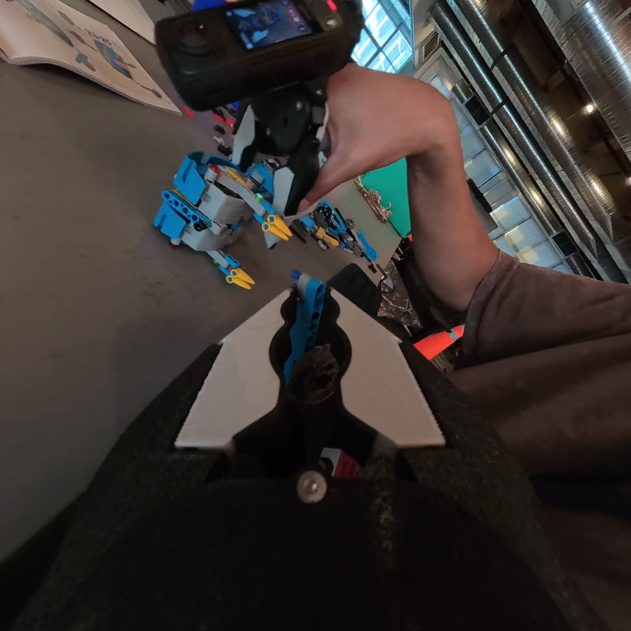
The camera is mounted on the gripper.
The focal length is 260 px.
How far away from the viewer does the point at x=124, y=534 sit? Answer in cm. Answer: 4.8 cm
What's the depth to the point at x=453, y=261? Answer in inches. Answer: 13.4 in
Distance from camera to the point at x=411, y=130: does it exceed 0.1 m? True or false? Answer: true
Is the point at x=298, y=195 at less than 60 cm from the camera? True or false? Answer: true
